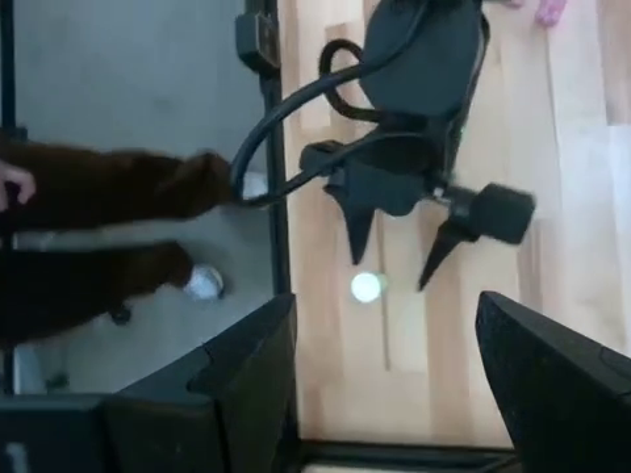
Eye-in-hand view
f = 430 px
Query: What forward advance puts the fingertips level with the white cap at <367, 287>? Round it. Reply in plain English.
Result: The fingertips would draw level with the white cap at <367, 287> after a forward move of 24 centimeters.
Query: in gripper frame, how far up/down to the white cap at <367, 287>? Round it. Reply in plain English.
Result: The TCP, moving up or down in gripper coordinates to center on the white cap at <367, 287>, needs to go 12 centimeters down.
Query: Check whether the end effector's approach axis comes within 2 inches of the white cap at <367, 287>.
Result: No.
